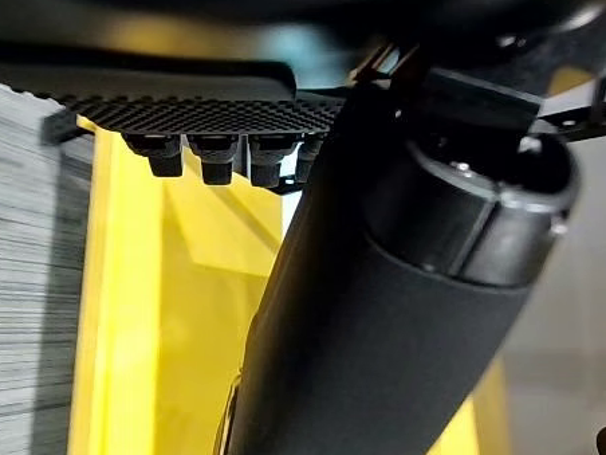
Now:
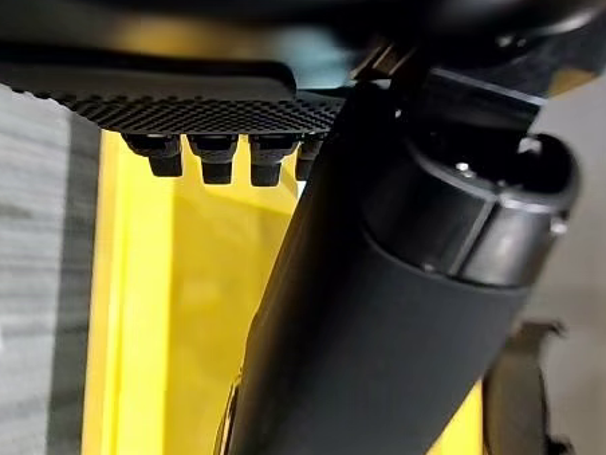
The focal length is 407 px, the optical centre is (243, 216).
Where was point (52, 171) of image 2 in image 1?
[40, 237]
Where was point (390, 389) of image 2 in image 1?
on the gripper
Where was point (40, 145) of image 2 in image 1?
[29, 212]
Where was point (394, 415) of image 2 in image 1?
on the gripper
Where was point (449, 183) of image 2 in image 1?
on the gripper
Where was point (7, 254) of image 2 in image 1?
out of view
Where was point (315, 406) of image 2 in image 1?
on the gripper
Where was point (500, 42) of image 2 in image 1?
on the gripper
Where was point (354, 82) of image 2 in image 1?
on the gripper
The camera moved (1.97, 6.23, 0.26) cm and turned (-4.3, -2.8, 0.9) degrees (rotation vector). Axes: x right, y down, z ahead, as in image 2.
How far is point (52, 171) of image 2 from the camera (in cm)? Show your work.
Same point in image 1: (40, 237)
Lens distortion: small
With the camera's turn undone = (40, 237) rotated by (4.3, 2.8, -0.9) degrees = (65, 209)
Shift in y = 209 - 171 = 38 px
Pixels from centre = 209 - 216 = -7 px
Depth = (focal length * move down - pixels from centre * move ahead) / shift = (407 * 6.23 - (-7) * 0.26) / 38 = (2535.61 - (-1.82)) / 38 = 2537.43 / 38 = 66.8 cm
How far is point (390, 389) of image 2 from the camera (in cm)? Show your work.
Same point in image 1: it moves with the camera, so can't triangulate
Depth ~ 6.9 cm
